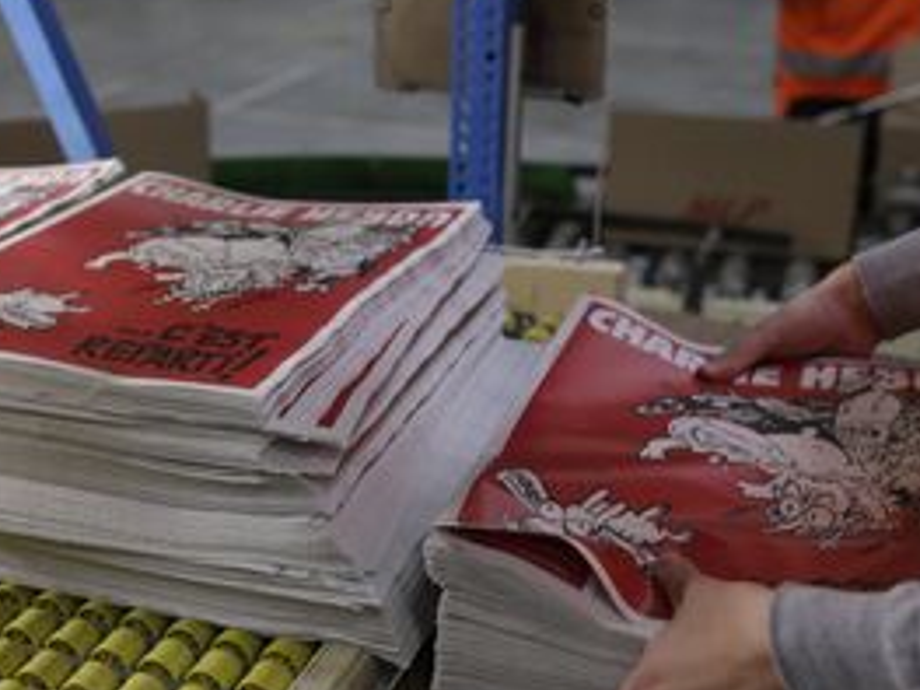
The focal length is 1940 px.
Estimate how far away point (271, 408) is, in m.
1.056
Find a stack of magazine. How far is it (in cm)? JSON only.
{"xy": [197, 401], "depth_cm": 106.4}
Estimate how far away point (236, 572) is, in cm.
110.0
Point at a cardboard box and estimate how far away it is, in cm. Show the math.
Location: (736, 176)
Endpoints: (603, 162), (855, 190)
Size in pixels = √((855 - 603)² + (190 - 162)²) = 254 px
Actual size ≈ 38.5 cm
Distance = focal length × actual size / size in pixels = 1940 × 38.5 / 254 = 294.1 cm
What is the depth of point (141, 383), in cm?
107.6
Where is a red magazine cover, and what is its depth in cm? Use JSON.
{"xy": [176, 285], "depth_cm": 123.1}
